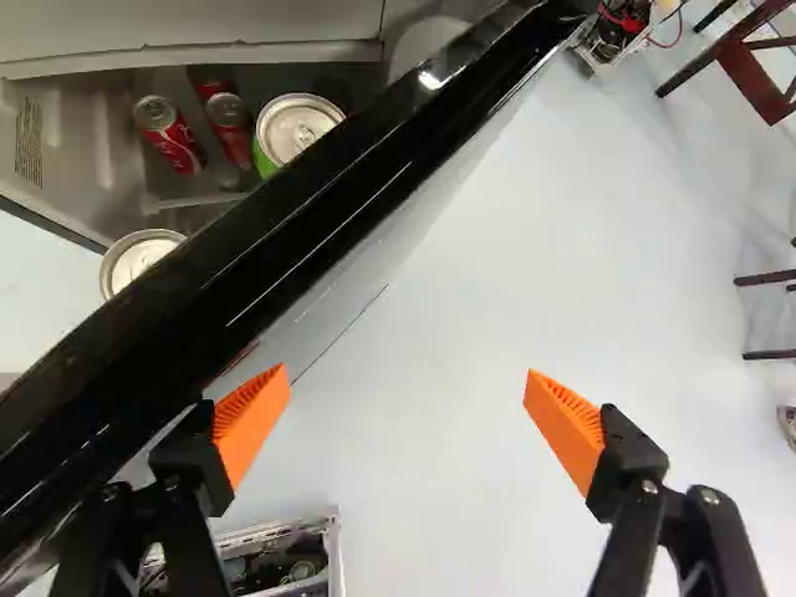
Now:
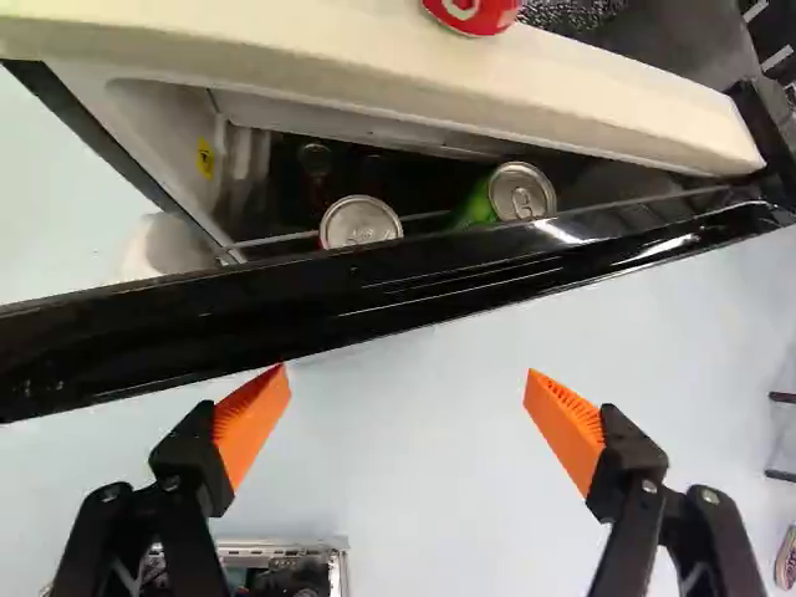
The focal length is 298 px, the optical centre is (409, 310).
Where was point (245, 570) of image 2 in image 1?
[241, 559]
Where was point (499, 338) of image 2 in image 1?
[454, 283]
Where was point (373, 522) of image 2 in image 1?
[363, 486]
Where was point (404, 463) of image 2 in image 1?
[382, 423]
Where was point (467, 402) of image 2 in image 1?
[433, 352]
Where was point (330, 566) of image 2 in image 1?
[323, 534]
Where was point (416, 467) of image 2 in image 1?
[394, 424]
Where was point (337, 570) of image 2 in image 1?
[330, 536]
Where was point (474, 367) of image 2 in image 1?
[434, 317]
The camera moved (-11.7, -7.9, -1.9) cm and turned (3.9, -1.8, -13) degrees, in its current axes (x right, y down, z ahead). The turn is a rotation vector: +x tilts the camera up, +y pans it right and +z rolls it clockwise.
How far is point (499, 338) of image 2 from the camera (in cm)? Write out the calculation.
In image 1: (454, 283)
Lens distortion: small
Without the rotation = (454, 283) rotated by (-3.9, 1.8, 13) degrees = (466, 315)
Disparity in x = 466 - 499 = -33 px
Pixels from centre = 466 - 409 = 57 px
Depth = (focal length · move right - pixels from centre · move ahead) / disparity = (298 · (-11.7) - 57 · (-1.9)) / (-33) = (-3486.6 - (-108.3)) / (-33) = -3378.3 / (-33) = 102.4 cm
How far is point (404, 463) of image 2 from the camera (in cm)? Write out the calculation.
In image 1: (382, 423)
Lens distortion: small
Without the rotation = (382, 423) rotated by (-3.9, 1.8, 13) degrees = (363, 438)
Disparity in x = 363 - 404 = -41 px
Pixels from centre = 363 - 409 = -46 px
Depth = (focal length · move right - pixels from centre · move ahead) / disparity = (298 · (-11.7) - (-46) · (-1.9)) / (-41) = (-3486.6 - 87.4) / (-41) = -3574 / (-41) = 87.2 cm
